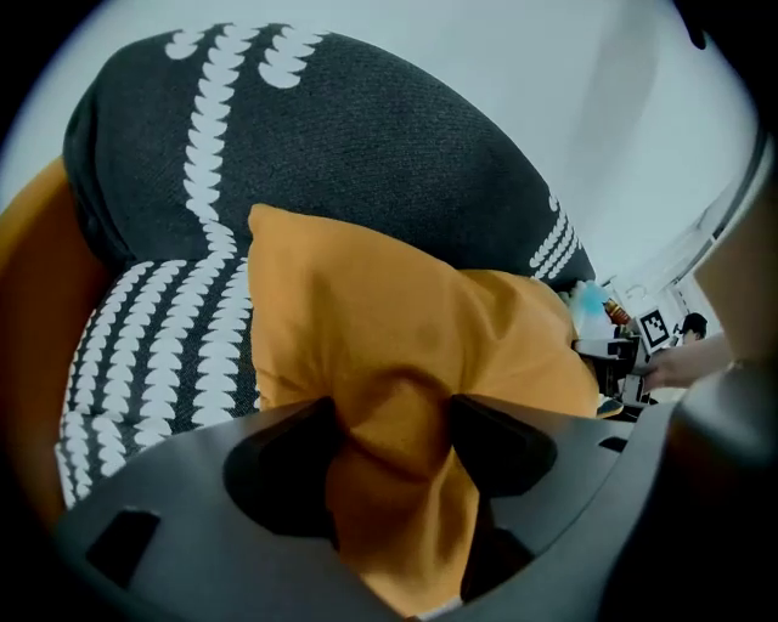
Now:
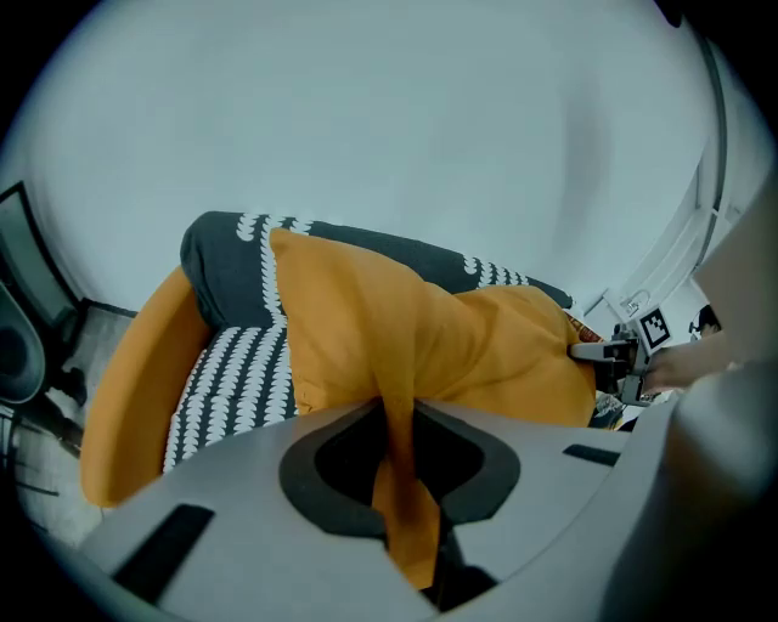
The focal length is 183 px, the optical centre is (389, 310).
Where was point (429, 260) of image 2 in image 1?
[517, 167]
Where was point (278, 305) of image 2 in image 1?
[216, 203]
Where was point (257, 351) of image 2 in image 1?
[171, 308]
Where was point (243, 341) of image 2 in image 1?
[151, 289]
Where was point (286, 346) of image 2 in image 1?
[230, 300]
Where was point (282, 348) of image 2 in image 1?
[221, 299]
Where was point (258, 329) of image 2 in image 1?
[181, 264]
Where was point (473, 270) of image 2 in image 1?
[554, 206]
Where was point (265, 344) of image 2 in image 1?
[188, 292]
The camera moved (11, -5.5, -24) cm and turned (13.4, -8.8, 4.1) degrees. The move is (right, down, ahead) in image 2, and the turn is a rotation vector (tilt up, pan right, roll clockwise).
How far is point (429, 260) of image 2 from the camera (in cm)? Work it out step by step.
Match in image 1: (517, 167)
Lens distortion: too large to triangulate
Depth by eye ≈ 45.9 cm
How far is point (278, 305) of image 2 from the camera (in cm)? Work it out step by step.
Match in image 1: (216, 203)
Lens distortion: too large to triangulate
Depth by eye ≈ 43.3 cm
